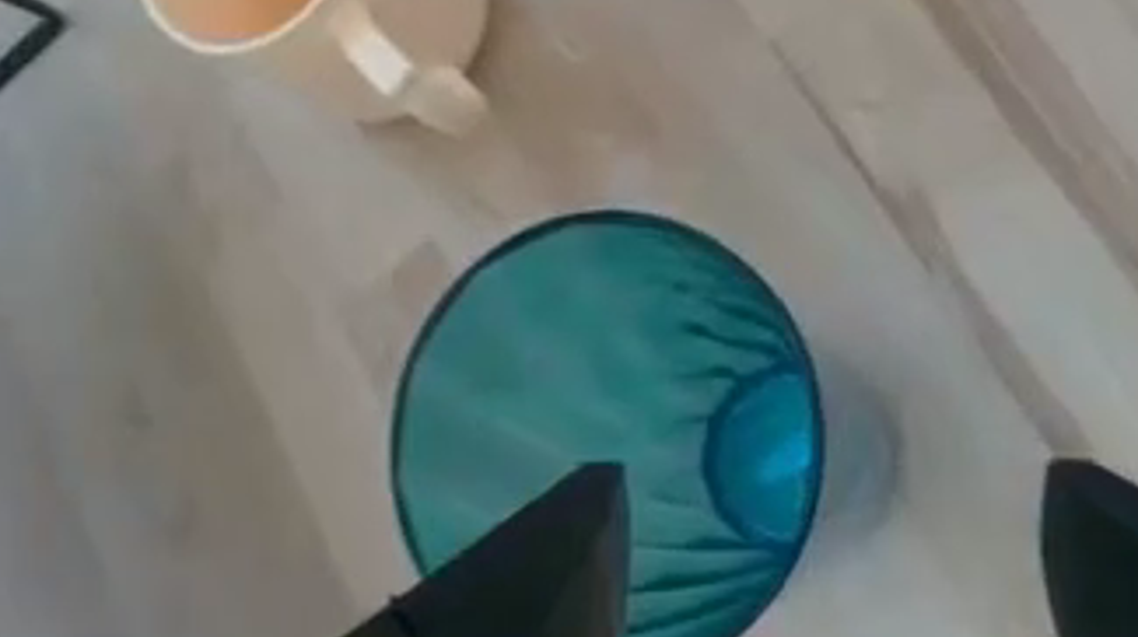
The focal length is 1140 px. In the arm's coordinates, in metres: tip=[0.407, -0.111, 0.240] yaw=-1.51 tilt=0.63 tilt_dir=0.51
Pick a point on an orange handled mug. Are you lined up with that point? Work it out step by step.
Orange handled mug: pixel (365, 36)
Going straight down, the gripper lands at: (1026, 548)
Gap right in the image ≈ -0.180 m
Gap up in the image ≈ 0.153 m
Image right, in the arm's axes = (cos(yaw), sin(yaw)) = (cos(-1.51), sin(-1.51)) = (0.061, -0.998)
Image up, in the arm's axes = (-sin(yaw), cos(yaw)) = (0.998, 0.061)
Move = gap right * image right + gap up * image up = -0.180 * (0.061, -0.998) + 0.153 * (0.998, 0.061) = (0.142, 0.189) m
Target = tip + move = (0.407, -0.111) + (0.142, 0.189) = (0.549, 0.078) m
Length of the move = sqrt(0.142^2 + 0.189^2) = 0.236 m
Lined up (within 0.02 m)? 0.236 >= 0.02, so no
